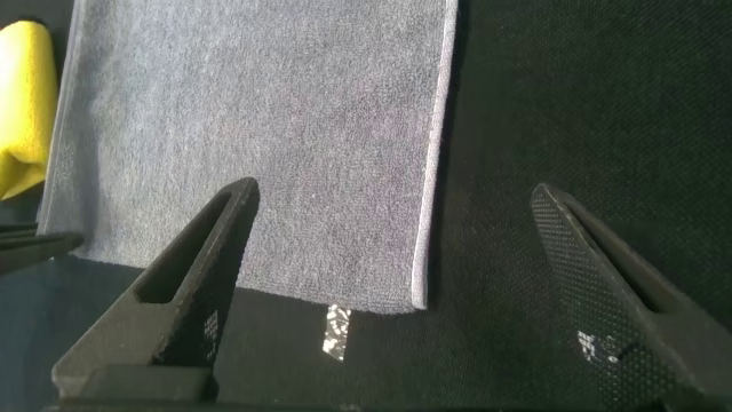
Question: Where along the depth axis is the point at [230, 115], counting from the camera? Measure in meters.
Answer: about 0.244 meters

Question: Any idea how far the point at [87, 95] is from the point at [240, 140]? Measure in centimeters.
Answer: about 20.1 centimeters

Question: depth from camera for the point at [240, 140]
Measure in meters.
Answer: about 0.238 meters

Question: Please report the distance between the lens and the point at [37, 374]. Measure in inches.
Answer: about 13.5 inches

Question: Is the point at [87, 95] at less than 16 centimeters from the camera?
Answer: nope

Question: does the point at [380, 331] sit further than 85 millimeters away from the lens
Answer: yep

